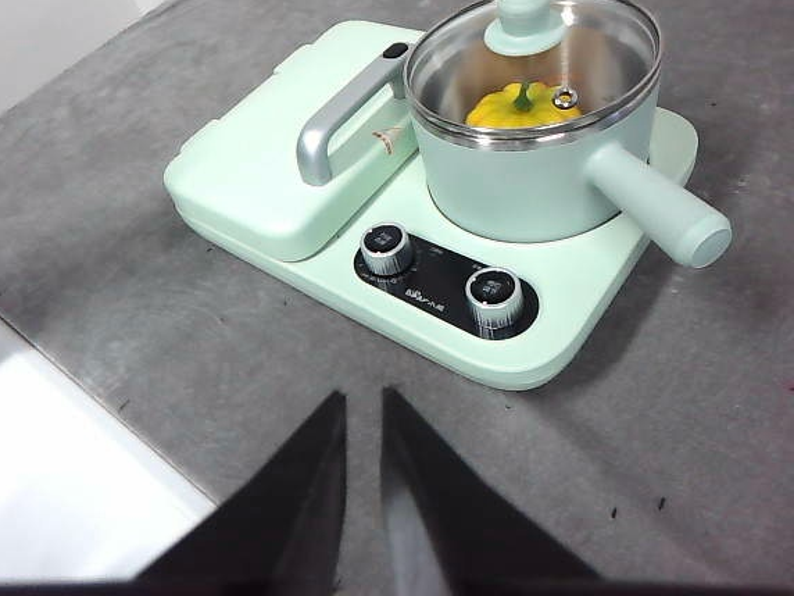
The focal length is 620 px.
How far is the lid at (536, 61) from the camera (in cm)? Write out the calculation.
Actual span ~ 15.2 cm
Edges: (406, 82), (660, 43)
Span in pixels = sqrt((660 - 406)**2 + (82 - 43)**2) = 257 px
Distance = focal length * actual span / span in pixels = 620 * 15.2 / 257 = 36.7 cm
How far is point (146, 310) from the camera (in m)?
0.538
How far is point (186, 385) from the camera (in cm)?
47.6
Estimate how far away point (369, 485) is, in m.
0.390
